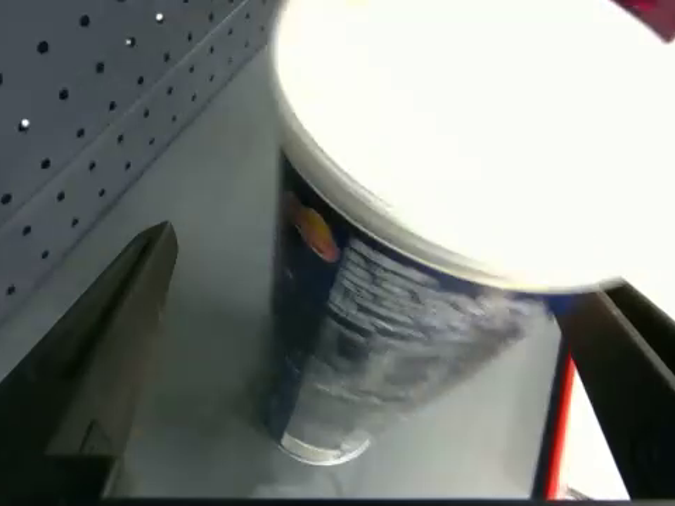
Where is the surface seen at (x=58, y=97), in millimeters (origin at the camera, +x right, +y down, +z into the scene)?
(-133, -74, 214)

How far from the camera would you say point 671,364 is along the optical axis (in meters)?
0.09

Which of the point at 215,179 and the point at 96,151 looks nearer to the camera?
the point at 96,151

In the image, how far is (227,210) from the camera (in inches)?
12.00

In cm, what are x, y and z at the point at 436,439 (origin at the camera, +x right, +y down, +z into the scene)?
(5.2, 9.9, 24.4)

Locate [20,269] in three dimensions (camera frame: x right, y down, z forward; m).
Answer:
(-0.171, 0.009, 0.241)

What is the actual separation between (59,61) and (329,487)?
0.778ft

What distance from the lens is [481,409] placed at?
0.26 meters

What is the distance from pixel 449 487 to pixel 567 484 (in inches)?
2.69

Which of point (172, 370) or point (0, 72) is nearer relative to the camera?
point (0, 72)

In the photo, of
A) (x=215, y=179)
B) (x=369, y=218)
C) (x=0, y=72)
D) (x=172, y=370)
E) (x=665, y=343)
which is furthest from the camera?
(x=215, y=179)

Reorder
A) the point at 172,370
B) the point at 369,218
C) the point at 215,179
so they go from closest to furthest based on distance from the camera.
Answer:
the point at 369,218
the point at 172,370
the point at 215,179

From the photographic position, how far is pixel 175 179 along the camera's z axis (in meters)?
0.31

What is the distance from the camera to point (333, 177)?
0.06 m

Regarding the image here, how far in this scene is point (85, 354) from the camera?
7.9cm

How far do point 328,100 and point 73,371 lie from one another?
61 millimetres

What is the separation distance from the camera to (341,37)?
6.9 centimetres

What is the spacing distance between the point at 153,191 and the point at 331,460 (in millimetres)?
203

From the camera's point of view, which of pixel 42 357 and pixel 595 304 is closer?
pixel 42 357

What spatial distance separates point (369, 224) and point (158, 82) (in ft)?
0.86

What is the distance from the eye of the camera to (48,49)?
0.20 m

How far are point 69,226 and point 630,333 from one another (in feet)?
0.91

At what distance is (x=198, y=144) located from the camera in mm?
333
